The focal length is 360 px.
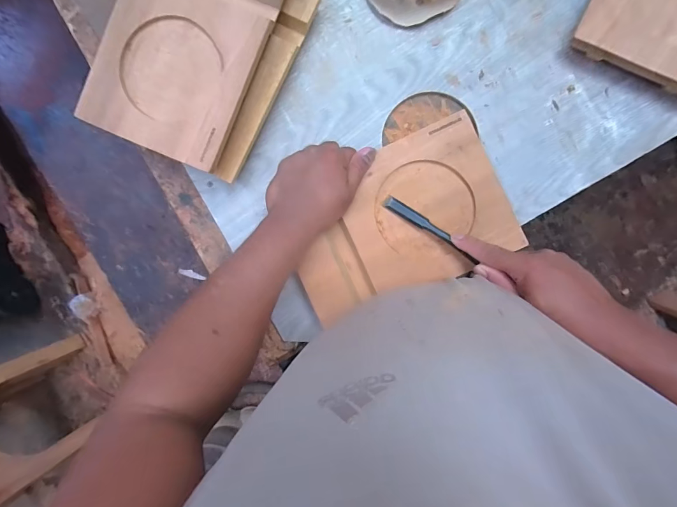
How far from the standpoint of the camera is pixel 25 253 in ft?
4.83

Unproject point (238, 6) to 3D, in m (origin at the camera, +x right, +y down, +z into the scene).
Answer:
(-0.108, -0.267, 0.391)

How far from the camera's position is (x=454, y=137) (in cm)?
41.5

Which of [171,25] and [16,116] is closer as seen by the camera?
[171,25]

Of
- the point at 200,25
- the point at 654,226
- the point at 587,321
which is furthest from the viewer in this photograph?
the point at 654,226

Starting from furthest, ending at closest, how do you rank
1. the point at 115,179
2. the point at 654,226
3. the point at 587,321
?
the point at 115,179 → the point at 654,226 → the point at 587,321

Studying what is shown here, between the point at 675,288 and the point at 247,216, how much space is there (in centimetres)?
150.6

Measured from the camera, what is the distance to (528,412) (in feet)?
0.63

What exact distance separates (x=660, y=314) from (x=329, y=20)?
1445 mm

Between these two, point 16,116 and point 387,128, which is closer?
point 387,128

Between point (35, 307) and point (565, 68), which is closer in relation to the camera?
point (565, 68)

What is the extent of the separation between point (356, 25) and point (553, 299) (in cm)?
39.1

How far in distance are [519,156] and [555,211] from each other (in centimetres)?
100.9

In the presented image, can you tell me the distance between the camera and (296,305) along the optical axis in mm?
462

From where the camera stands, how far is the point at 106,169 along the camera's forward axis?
4.635 ft

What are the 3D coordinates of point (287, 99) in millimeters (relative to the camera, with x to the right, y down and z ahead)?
(-64, -196, 460)

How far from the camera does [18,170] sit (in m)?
1.51

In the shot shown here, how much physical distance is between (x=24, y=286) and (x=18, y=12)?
3.480 ft

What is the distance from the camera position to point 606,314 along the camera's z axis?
0.32m

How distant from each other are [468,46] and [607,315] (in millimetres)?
344

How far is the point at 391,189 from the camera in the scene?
423 millimetres

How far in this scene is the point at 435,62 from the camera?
447 mm

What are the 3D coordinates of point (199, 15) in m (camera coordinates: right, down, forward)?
(-0.152, -0.260, 0.396)
